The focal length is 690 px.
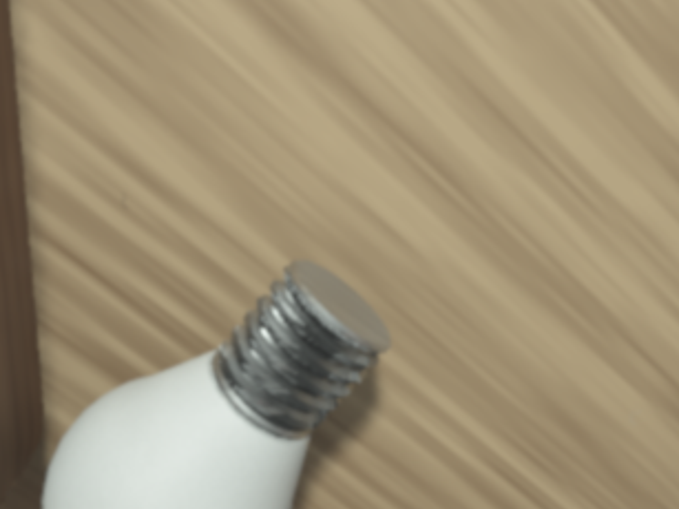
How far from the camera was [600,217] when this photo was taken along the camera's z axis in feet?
0.506

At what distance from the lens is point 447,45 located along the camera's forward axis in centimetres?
14.2

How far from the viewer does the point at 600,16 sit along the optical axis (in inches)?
5.56

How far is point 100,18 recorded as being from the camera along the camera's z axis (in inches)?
5.48

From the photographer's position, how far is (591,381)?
0.549 feet

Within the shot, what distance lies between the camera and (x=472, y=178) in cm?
15.1
